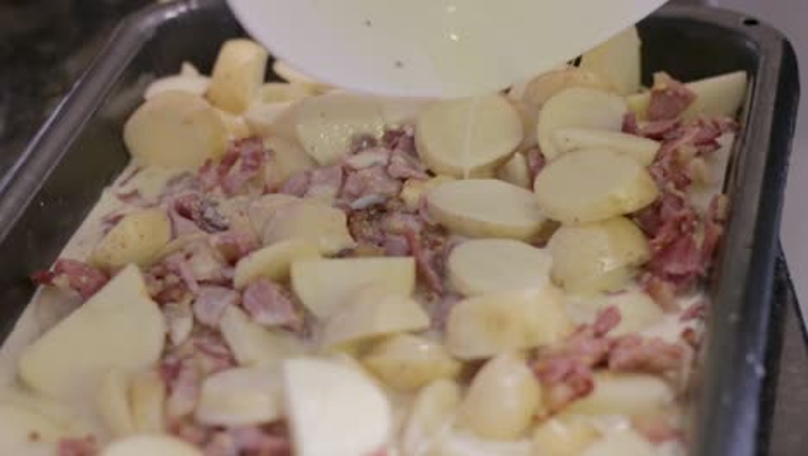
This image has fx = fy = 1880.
**What's the distance from my viewpoint to the golden potato slice at (506, 323), in meters?**
0.707 m

**Compare the depth of the raw potato wedge at (97, 339) and the surface at (9, 111); which is closer to the camera?**
The raw potato wedge at (97, 339)

**Let me check the distance from the chopped bacon piece at (73, 277) to the raw potato wedge at (97, 339). Answer in meters.**
0.054 m

**In this image, which is closer: the surface at (656, 330) or the surface at (776, 47)?**
The surface at (656, 330)

**Tell me the distance between the camera and the chopped bacon piece at (73, 277). Answer in meters.**
0.783 m

**how far is the golden potato slice at (506, 323) from the surface at (656, 330) in real life
Answer in meters.**
0.066 m

**How far off is the surface at (214, 266) from whoever took this picture, in meters?**
0.776 m

